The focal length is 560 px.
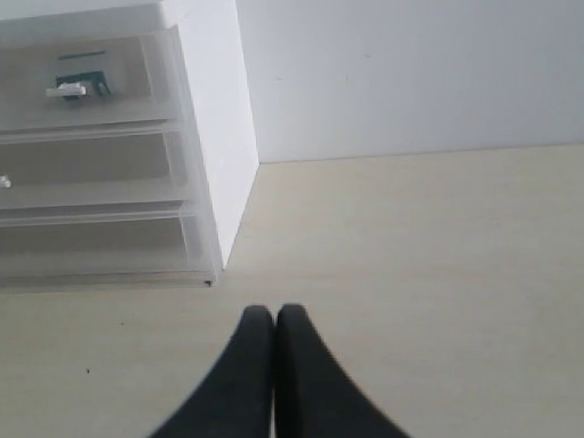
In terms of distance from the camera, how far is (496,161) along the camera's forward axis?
657mm

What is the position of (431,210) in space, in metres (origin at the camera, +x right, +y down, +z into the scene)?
(0.142, -0.008, 0.577)

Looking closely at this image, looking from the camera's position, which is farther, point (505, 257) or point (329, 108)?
point (329, 108)

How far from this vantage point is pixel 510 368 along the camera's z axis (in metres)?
0.382

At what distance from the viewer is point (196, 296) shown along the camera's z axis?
0.495 meters

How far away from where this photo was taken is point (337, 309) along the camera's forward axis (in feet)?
1.498

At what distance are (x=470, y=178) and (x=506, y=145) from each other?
0.089 m

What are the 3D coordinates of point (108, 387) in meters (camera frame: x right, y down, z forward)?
(-0.133, 0.121, 0.411)

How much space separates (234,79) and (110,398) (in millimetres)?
344

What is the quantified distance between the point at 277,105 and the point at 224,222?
0.211m

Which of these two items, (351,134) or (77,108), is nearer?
(77,108)

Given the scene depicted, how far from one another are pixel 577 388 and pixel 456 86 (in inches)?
15.12

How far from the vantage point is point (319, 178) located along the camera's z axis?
26.46 inches

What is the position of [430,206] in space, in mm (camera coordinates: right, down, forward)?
(142, -13, 585)

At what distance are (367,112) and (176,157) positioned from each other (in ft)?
0.961

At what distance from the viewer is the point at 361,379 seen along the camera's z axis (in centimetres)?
38.9

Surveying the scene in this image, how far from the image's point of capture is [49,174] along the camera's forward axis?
478 mm

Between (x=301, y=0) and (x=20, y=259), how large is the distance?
39.4 cm

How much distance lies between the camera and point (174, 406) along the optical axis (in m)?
0.388

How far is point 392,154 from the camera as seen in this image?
69.8 cm
